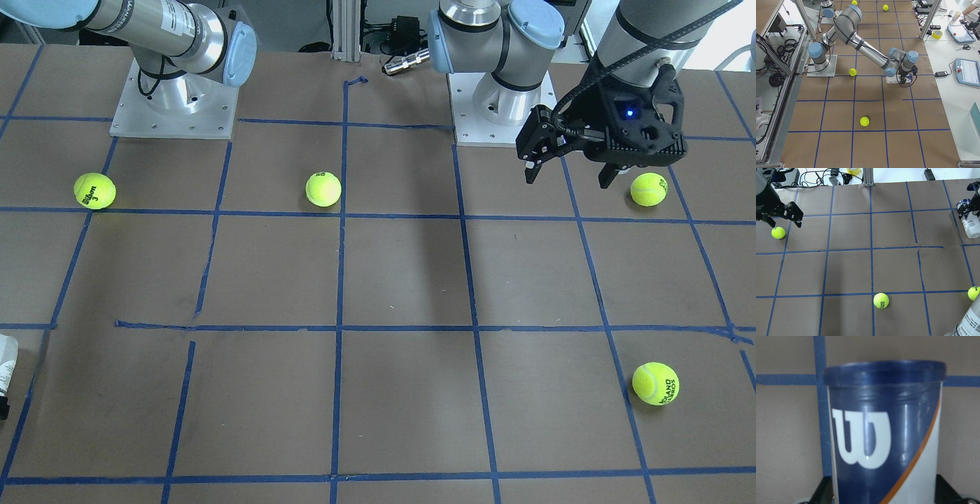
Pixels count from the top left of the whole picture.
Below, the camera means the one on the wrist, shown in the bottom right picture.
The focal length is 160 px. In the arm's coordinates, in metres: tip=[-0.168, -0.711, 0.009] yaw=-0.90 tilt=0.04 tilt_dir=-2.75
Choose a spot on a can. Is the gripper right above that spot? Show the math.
Can: at (885, 423)
Where the gripper would land: (880, 474)
Offset right in the image ≈ -0.001 m
Offset up in the image ≈ 0.067 m
Image right, in the arm's axes = (cos(yaw), sin(yaw)) = (cos(-0.90), sin(-0.90)) = (0.622, -0.783)
Image up, in the arm's axes = (-sin(yaw), cos(yaw)) = (0.783, 0.622)
Move = offset right · image right + offset up · image up = -0.001 · (0.622, -0.783) + 0.067 · (0.783, 0.622) = (0.052, 0.042) m
New position = tip + move = (-0.168, -0.711) + (0.052, 0.042) = (-0.116, -0.669) m
Length of the move = √(0.052² + 0.042²) = 0.067 m
Lined up (within 0.02 m)? 0.067 ≥ 0.02, so no
